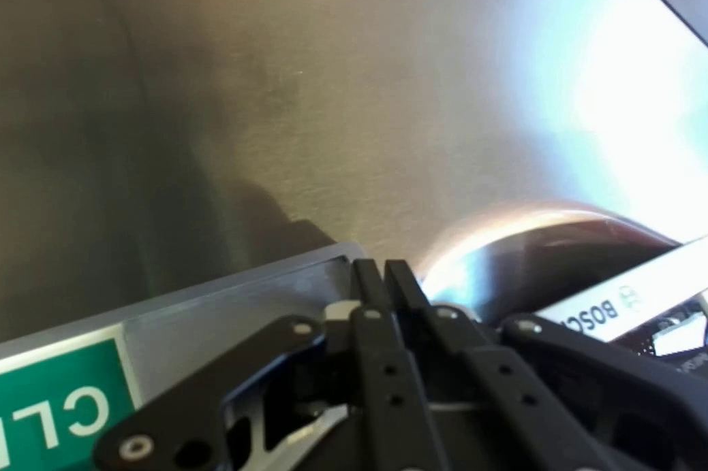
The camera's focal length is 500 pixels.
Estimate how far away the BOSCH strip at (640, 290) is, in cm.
20.0
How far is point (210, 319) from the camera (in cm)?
16.3
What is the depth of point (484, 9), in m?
0.304
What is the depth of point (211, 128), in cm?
21.0
